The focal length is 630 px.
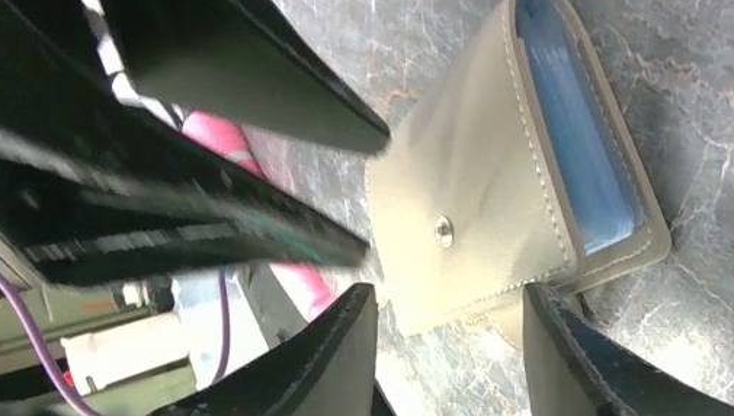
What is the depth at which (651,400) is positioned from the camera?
7.4 centimetres

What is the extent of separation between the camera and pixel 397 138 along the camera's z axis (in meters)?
0.209

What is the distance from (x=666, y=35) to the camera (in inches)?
5.18

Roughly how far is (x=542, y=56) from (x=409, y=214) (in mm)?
72

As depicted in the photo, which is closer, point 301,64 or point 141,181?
point 141,181

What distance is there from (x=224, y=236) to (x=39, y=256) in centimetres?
4.1

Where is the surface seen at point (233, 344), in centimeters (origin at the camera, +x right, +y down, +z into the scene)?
(-13.2, 13.7, 65.1)

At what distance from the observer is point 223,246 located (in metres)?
0.169

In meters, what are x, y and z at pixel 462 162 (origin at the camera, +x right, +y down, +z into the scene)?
(0.027, -0.013, 0.171)

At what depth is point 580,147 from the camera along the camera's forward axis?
145 millimetres

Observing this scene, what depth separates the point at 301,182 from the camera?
0.380 m

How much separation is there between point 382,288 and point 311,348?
0.655 ft

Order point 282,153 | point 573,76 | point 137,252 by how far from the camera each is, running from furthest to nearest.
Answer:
point 282,153
point 137,252
point 573,76

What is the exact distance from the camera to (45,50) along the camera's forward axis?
11.4 cm

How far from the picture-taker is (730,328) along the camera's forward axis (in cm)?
12.9

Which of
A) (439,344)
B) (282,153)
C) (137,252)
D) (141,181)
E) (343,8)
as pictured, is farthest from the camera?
(282,153)

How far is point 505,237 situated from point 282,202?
0.055 metres

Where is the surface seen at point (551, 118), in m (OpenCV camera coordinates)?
(0.045, -0.022, 0.147)

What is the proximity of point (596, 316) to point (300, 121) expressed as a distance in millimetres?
101

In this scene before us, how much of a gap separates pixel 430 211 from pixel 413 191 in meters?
0.013

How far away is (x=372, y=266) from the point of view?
30.5 centimetres

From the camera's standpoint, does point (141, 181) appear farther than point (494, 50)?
No

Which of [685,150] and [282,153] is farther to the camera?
[282,153]
